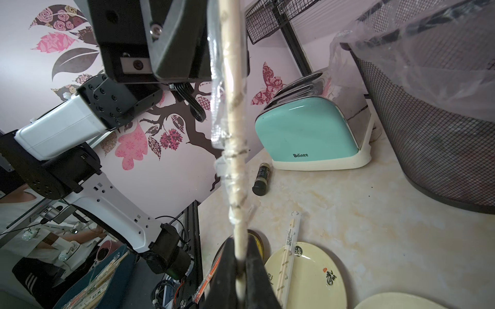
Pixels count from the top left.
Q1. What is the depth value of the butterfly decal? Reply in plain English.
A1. The butterfly decal has a depth from the camera of 777 mm.

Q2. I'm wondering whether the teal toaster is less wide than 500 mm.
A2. yes

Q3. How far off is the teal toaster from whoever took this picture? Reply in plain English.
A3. Along the camera's viewing axis, the teal toaster is 391 mm out.

